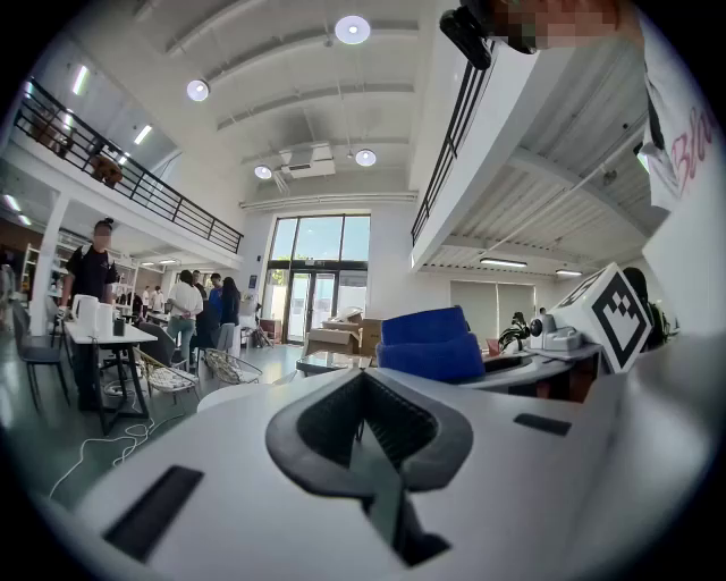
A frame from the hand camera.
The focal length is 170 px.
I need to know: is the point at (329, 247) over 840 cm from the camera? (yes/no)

No

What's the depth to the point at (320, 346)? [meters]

3.00 m

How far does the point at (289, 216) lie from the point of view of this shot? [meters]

5.63 m

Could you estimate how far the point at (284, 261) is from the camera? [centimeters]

538 cm

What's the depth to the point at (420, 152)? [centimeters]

328 cm

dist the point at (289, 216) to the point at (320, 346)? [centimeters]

486 cm

